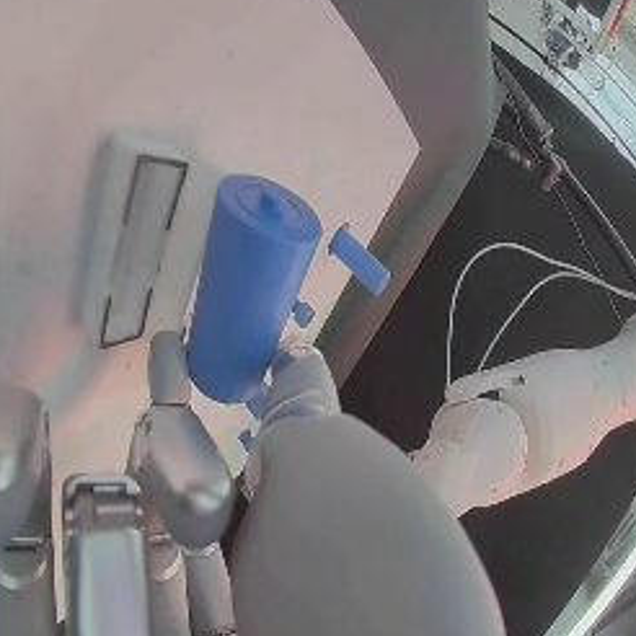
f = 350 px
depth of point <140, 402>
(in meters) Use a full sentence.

Point <140, 402> is at a depth of 0.162 meters.

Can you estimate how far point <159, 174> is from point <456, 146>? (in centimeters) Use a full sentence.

A straight line from point <456, 146> to point <159, 174> would be 42.6 centimeters long.

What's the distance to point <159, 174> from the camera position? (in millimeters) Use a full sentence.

The estimated depth of point <159, 174> from the camera is 95 millimeters.

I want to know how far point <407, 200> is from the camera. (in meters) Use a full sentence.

The range from the camera to point <407, 200> is 0.376 meters.

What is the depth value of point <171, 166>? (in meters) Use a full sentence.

Point <171, 166> lies at roughly 0.097 meters from the camera.

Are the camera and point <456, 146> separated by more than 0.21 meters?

Yes.

